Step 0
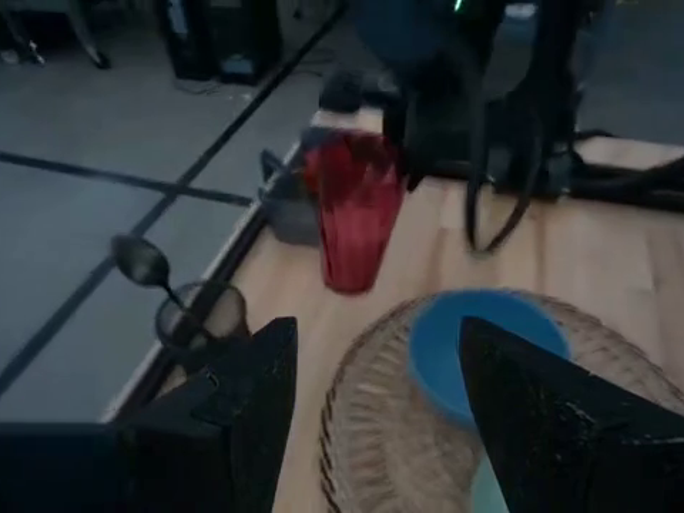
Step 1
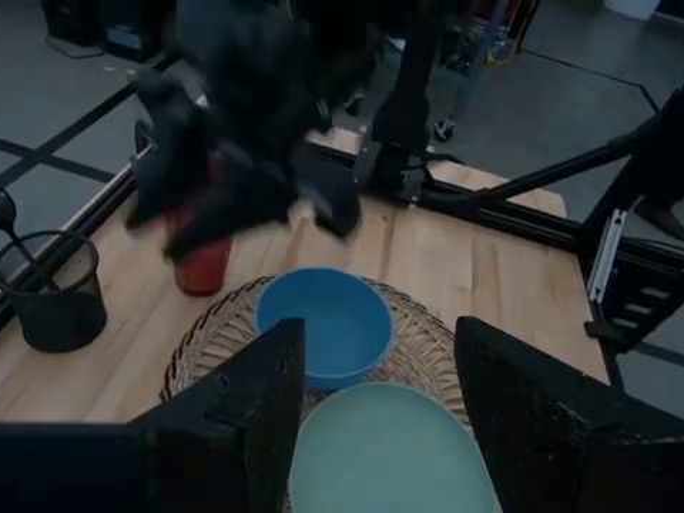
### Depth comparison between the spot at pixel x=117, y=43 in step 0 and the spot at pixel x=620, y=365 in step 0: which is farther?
The spot at pixel x=117, y=43 in step 0

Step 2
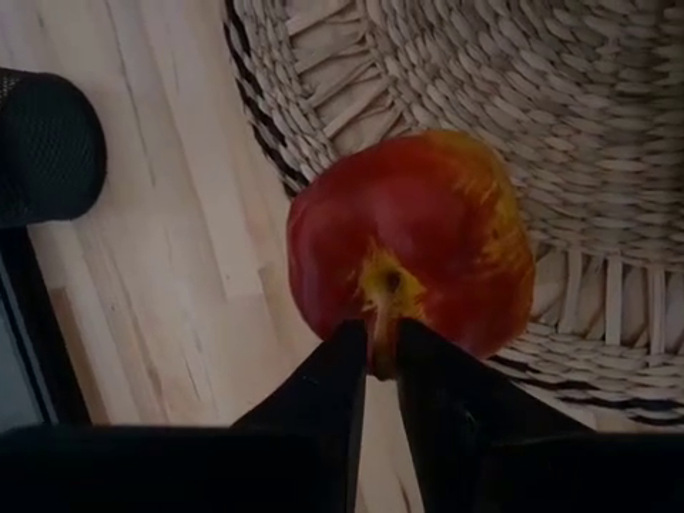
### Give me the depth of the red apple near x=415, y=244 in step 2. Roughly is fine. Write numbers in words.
Eleven centimetres

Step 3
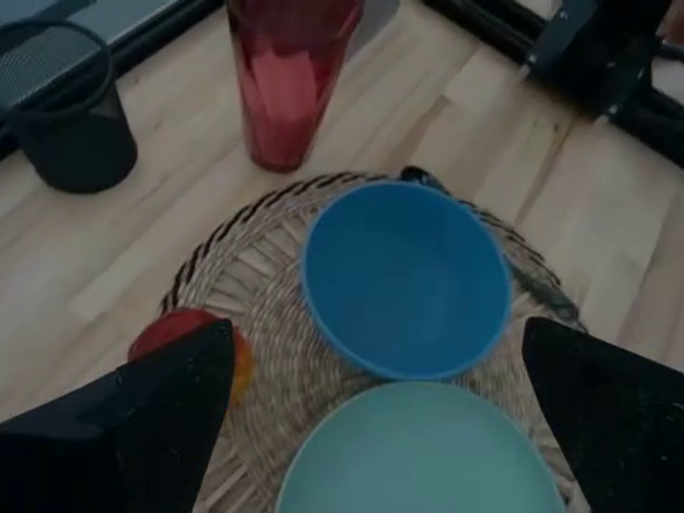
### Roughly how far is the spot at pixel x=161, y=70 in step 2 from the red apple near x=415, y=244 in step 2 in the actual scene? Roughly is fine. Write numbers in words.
Eighteen centimetres

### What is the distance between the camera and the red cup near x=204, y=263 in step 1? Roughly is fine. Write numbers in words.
Fifty-four centimetres

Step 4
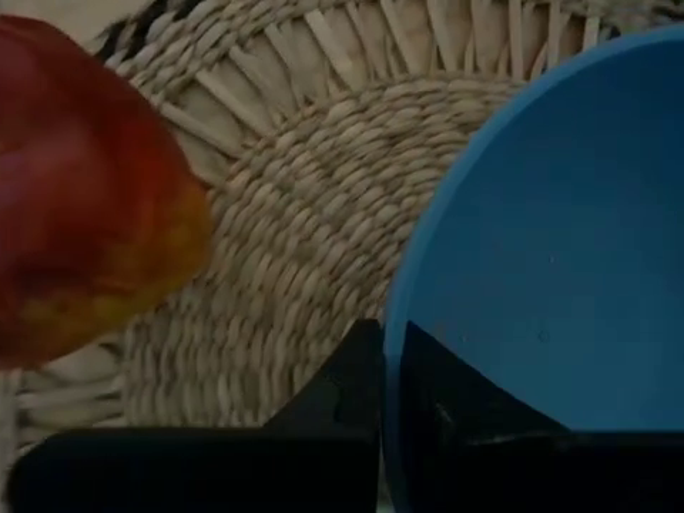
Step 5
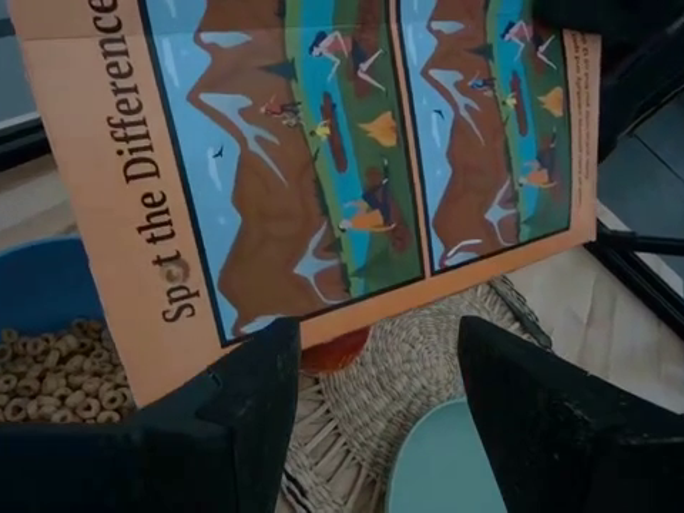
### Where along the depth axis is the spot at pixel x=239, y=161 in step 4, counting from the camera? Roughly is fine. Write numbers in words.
Seventeen centimetres

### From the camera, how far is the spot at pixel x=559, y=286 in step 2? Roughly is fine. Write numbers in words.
Eighteen centimetres

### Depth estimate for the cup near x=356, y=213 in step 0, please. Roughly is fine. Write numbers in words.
Forty-four centimetres

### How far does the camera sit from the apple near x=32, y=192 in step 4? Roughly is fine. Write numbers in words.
Eight centimetres

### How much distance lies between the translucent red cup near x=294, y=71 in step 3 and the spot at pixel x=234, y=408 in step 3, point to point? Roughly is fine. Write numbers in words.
Twenty-four centimetres

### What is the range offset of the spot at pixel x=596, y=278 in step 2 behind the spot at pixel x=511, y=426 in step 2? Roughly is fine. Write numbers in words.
Twelve centimetres

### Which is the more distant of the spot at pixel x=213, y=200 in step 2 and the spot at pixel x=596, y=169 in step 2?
The spot at pixel x=213, y=200 in step 2

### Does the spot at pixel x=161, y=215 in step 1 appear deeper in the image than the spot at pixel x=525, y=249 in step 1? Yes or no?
No

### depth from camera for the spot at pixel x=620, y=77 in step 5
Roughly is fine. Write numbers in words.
Thirty-one centimetres

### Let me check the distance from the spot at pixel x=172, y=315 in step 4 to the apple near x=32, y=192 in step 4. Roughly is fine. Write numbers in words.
Nine centimetres

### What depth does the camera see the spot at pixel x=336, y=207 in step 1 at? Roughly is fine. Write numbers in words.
Twenty-six centimetres

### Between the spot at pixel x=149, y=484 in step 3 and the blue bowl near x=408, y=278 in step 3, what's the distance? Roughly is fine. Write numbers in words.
Thirty-two centimetres

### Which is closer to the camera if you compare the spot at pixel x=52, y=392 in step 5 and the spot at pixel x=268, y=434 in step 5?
The spot at pixel x=268, y=434 in step 5

